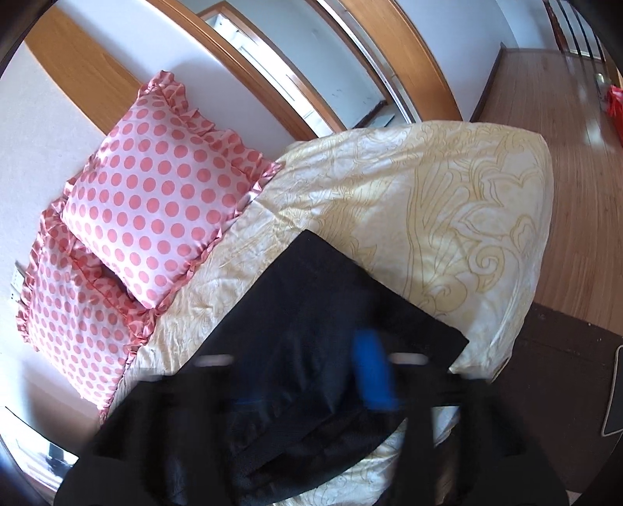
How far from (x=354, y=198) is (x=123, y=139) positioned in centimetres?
47.2

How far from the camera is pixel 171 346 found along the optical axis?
310 millimetres

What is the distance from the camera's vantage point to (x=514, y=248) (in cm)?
10.4

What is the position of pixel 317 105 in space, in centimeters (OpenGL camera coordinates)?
(6.2, 137.9, -194.1)

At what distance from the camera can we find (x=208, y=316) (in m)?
0.284

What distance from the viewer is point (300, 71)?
1764 millimetres

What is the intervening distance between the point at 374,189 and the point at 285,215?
0.129m

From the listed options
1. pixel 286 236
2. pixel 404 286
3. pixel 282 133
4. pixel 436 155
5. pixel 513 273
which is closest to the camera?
pixel 513 273

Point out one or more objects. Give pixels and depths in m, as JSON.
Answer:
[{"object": "gold-patterned bedspread", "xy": [448, 218], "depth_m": 0.148}]

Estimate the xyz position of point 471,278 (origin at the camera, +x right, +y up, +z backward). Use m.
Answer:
(0.092, -0.015, -0.115)

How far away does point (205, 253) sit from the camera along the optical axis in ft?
1.417

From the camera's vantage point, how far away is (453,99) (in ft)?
3.248

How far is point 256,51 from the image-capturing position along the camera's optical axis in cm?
158.8

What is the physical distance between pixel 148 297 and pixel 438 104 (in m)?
1.592

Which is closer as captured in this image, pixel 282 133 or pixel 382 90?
pixel 282 133

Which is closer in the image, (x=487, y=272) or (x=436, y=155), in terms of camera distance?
(x=487, y=272)

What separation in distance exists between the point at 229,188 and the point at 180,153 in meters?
0.125

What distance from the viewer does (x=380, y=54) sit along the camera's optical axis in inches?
39.56
